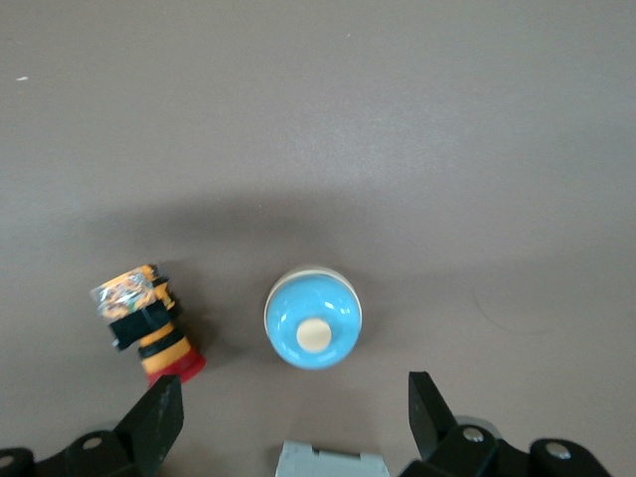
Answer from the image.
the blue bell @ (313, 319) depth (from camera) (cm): 21.9
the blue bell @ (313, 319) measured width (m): 0.057
